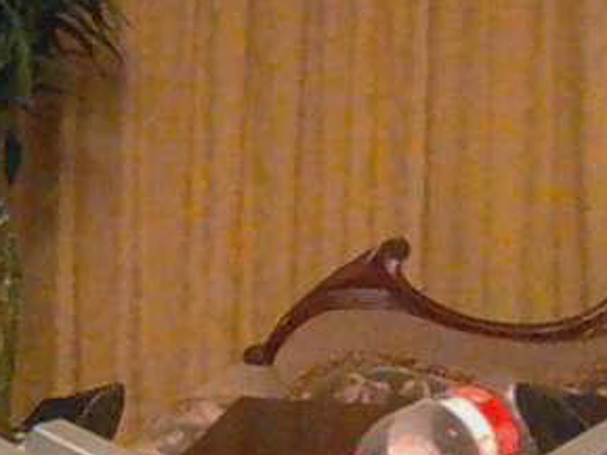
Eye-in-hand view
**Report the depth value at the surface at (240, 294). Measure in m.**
2.48 metres, roughly.

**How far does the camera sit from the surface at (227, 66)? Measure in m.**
Close to 2.44 metres.

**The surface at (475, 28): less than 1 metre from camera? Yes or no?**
no

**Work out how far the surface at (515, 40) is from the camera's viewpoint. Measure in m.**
Depth: 2.33 metres.

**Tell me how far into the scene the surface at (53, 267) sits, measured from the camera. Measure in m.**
Maybe 2.52 metres.

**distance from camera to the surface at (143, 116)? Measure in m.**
Estimated at 2.48 metres.

